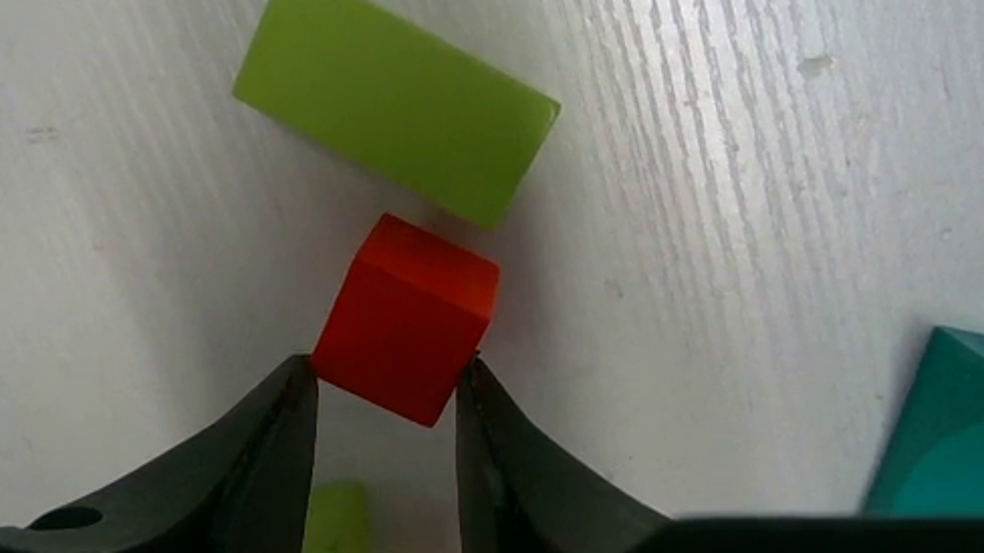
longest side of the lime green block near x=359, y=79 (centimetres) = 4.9
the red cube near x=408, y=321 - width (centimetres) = 2.5
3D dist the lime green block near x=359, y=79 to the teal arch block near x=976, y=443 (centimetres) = 12.3
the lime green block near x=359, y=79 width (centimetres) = 2.3
